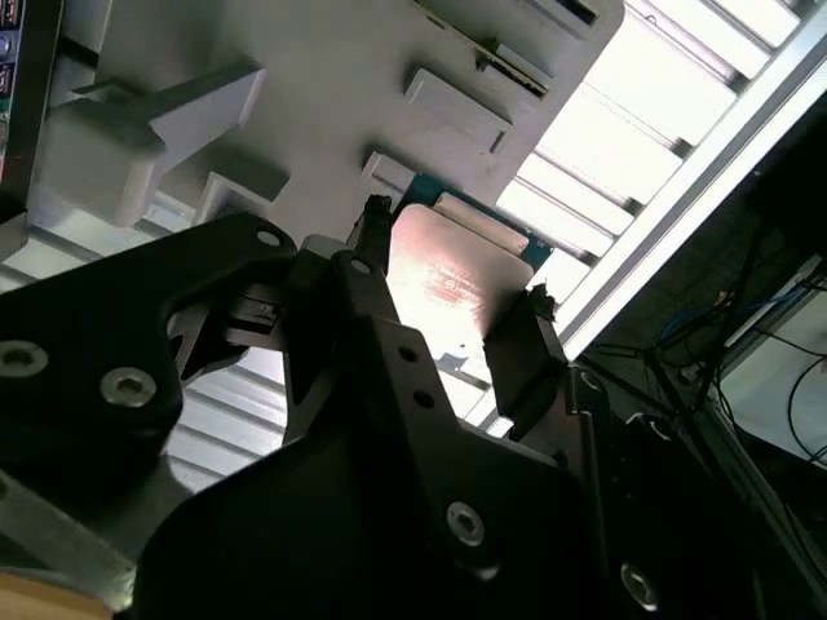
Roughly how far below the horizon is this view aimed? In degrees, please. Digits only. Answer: 56
